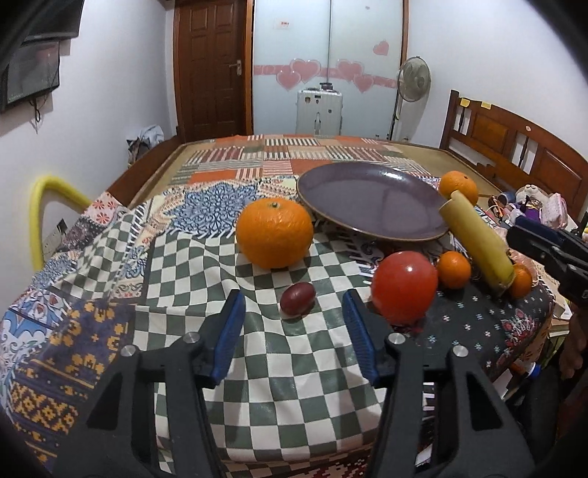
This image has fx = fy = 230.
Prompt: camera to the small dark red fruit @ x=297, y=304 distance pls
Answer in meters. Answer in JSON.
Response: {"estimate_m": 0.146}

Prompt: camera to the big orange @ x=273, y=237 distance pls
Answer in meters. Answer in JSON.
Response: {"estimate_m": 0.162}

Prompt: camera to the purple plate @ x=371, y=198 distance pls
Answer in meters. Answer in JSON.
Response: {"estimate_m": 0.273}

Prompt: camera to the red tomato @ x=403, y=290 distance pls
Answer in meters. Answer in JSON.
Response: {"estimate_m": 0.123}

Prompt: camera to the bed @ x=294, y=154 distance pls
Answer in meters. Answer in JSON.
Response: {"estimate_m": 0.969}

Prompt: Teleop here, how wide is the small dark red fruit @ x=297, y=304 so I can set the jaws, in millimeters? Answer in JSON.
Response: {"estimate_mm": 25}

